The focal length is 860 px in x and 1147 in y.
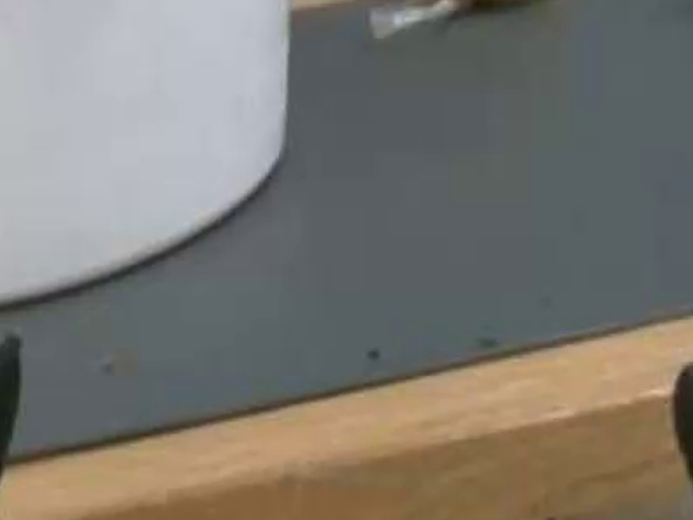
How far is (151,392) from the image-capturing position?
0.218m

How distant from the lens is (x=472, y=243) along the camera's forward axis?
266 millimetres

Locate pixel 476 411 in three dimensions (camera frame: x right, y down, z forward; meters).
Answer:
(0.030, 0.027, 0.203)

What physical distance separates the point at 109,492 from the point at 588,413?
113 mm

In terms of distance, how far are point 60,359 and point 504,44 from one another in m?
0.272

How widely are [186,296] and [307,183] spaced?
75 mm

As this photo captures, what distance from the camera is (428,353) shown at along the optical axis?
21.9 centimetres

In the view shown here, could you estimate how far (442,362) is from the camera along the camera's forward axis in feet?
0.707

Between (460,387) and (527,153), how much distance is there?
0.408 ft

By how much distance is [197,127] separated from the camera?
271mm

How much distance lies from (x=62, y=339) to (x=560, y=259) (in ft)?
0.478

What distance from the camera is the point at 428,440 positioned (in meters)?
0.198

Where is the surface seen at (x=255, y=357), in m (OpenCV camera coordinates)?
(-0.025, 0.019, 0.225)

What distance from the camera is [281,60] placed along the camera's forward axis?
0.315m

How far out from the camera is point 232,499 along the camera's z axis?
194 millimetres

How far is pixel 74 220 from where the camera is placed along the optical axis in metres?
0.255

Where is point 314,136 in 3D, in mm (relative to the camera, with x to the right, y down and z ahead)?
(-14, -38, 357)

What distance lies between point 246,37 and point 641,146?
14.0cm
